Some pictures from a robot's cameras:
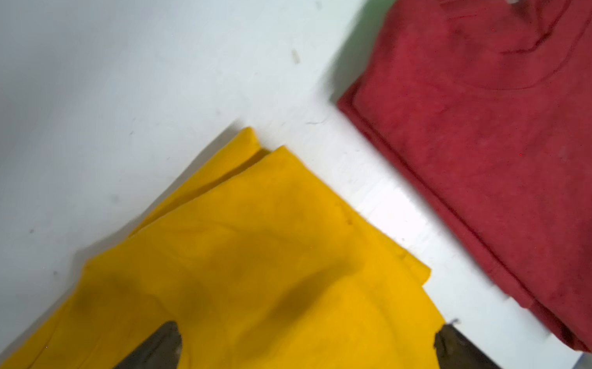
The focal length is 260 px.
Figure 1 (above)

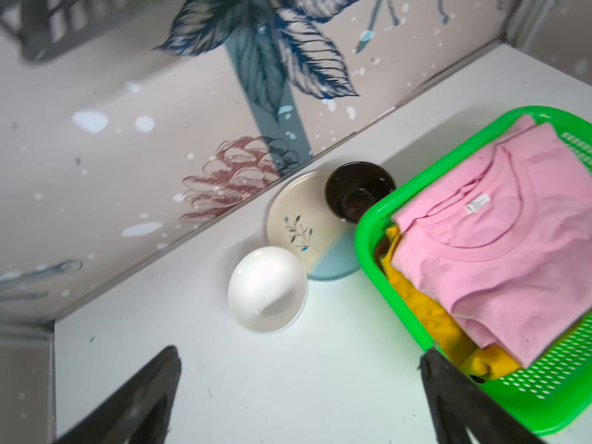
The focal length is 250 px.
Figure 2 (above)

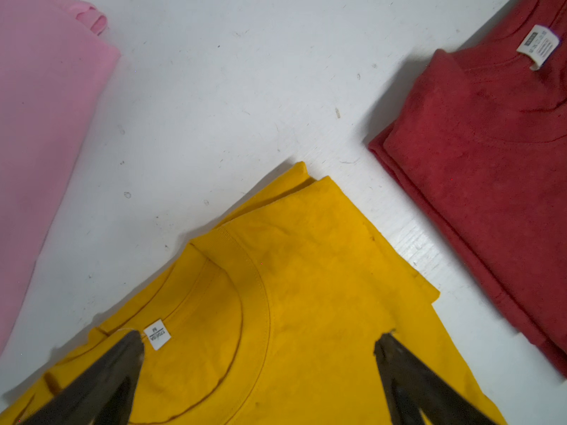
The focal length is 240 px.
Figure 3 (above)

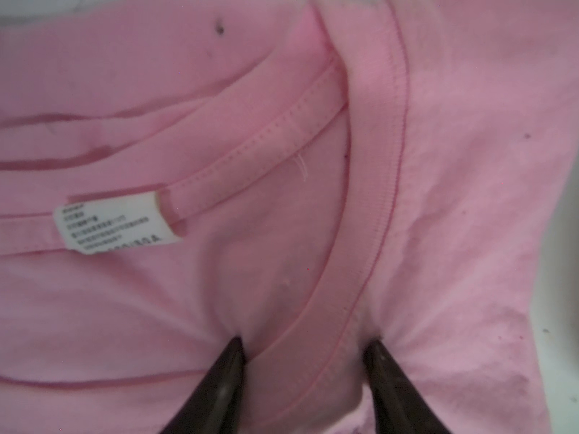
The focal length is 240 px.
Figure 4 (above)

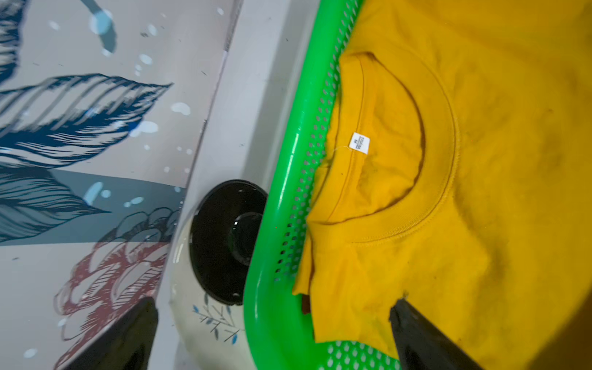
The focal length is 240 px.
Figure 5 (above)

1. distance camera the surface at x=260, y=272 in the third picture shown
Roughly 16.8 cm
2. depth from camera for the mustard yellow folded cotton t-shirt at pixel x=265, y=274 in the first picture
Roughly 13.6 cm
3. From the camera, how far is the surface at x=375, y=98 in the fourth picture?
Roughly 7.3 cm
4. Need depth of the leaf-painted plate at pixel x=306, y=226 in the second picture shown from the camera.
Roughly 45.0 cm
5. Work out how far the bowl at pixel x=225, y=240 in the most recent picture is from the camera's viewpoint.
Roughly 28.0 cm
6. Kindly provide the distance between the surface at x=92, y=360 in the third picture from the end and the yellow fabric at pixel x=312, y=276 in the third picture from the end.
Roughly 16.3 cm
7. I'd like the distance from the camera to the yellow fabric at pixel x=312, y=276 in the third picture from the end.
Roughly 16.9 cm
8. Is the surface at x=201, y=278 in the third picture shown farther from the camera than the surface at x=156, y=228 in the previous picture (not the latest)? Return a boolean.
True
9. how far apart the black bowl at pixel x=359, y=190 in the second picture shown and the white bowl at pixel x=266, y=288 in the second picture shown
Roughly 22.3 cm
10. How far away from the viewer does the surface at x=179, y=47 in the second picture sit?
Roughly 32.0 cm
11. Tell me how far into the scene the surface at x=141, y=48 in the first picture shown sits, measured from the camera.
Roughly 13.6 cm
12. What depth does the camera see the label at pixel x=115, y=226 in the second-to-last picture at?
Roughly 8.4 cm
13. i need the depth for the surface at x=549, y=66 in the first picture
Roughly 15.0 cm
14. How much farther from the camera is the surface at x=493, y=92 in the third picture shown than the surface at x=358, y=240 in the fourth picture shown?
8.9 cm
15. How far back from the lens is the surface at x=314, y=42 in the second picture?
Roughly 39.2 cm
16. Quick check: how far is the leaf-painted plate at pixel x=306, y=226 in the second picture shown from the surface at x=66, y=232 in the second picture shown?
Roughly 38.4 cm
